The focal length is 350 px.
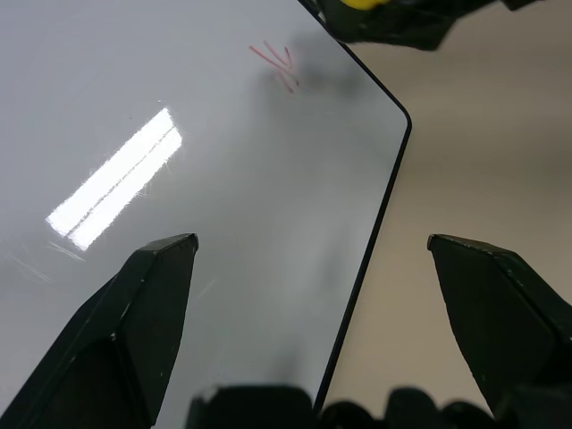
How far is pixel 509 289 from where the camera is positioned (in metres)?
0.069

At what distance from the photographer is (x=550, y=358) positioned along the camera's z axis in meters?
0.061

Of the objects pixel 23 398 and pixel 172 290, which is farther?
pixel 172 290

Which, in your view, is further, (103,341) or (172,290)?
(172,290)

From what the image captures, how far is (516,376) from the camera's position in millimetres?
69

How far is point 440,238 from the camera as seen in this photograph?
0.103 meters

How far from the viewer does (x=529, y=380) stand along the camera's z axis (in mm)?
66

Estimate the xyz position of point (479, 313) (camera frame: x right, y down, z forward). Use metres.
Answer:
(0.044, 0.022, 0.080)

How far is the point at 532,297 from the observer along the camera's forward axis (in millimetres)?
65

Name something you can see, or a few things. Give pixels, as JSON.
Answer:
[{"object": "small red scribble", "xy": [278, 66]}]

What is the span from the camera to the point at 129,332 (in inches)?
2.40

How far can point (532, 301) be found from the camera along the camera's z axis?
0.212 ft

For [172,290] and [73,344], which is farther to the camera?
[172,290]

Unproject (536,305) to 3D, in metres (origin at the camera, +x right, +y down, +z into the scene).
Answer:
(0.046, 0.017, 0.064)

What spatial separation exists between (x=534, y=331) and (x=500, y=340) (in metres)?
0.010

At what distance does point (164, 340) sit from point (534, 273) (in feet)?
0.259

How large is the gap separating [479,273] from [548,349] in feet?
0.070
